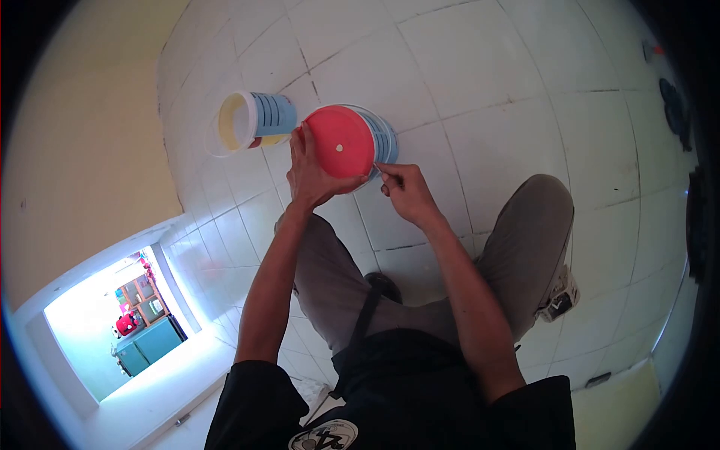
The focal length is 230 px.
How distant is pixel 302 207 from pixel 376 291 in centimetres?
21.6

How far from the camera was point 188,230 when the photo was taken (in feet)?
4.759

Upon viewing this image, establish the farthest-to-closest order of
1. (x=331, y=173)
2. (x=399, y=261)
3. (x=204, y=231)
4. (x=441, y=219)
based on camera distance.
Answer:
(x=204, y=231) > (x=399, y=261) > (x=331, y=173) > (x=441, y=219)

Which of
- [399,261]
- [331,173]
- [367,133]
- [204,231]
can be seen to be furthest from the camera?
[204,231]

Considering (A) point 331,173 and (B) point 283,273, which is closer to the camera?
(B) point 283,273

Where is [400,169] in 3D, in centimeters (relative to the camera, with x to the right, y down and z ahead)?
(8.0, -9.3, 37.4)

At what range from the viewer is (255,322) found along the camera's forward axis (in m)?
0.309

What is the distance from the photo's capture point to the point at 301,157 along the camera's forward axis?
431 mm

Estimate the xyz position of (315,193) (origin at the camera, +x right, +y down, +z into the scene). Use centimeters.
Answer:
(-6.7, -5.8, 41.3)

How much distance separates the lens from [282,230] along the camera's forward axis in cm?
39.6

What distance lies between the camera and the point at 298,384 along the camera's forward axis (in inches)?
50.32

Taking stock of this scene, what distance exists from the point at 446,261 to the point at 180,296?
3.270 m

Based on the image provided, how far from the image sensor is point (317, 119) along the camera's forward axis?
434 mm

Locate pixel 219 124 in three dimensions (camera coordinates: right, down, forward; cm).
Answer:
(-40.8, -31.1, 57.7)

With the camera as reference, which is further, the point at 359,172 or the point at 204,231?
the point at 204,231

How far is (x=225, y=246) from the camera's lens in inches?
46.55

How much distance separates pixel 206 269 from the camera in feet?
4.978

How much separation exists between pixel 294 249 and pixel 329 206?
345mm

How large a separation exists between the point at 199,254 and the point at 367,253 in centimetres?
146.5

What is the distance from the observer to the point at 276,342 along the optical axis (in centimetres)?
33.2

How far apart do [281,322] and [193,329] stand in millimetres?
3190

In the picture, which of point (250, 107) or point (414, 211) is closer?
point (414, 211)

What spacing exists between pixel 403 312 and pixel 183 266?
2336mm
